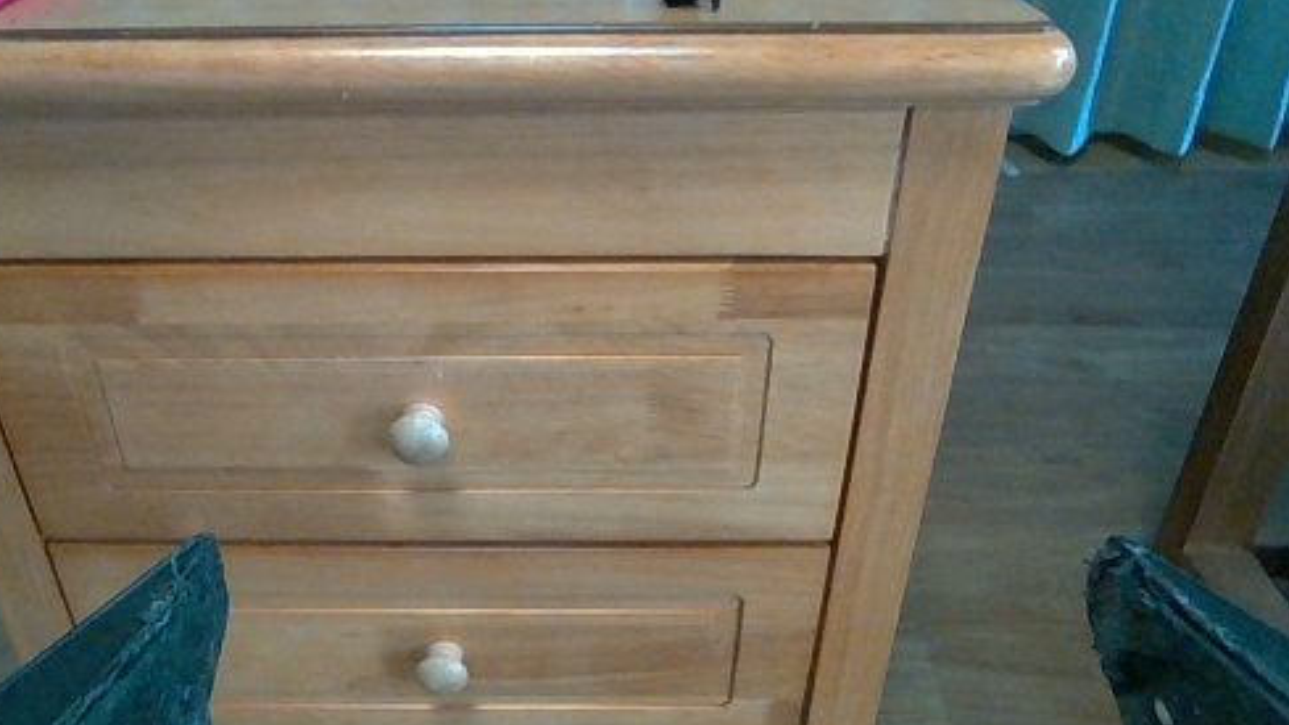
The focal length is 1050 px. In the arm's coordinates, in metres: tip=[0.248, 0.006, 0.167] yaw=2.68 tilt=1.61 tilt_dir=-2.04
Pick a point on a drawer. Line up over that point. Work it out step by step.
Drawer: pixel (415, 396)
Where the gripper would land: below the picture
Offset right in the picture ≈ -0.072 m
Offset up in the picture ≈ 0.302 m
Picture right, in the arm's axes = (cos(yaw), sin(yaw)) = (cos(2.68), sin(2.68)) = (-0.895, 0.445)
Picture up, in the arm's axes = (-sin(yaw), cos(yaw)) = (-0.445, -0.895)
Move = offset right * picture right + offset up * picture up = -0.072 * (-0.895, 0.445) + 0.302 * (-0.445, -0.895) = (-0.070, -0.302) m
New position = tip + move = (0.248, 0.006) + (-0.070, -0.302) = (0.178, -0.296) m
Length of the move = sqrt((-0.070)^2 + (-0.302)^2) = 0.310 m
Lined up to begin with (within 0.02 m)? 0.310 >= 0.02, so no
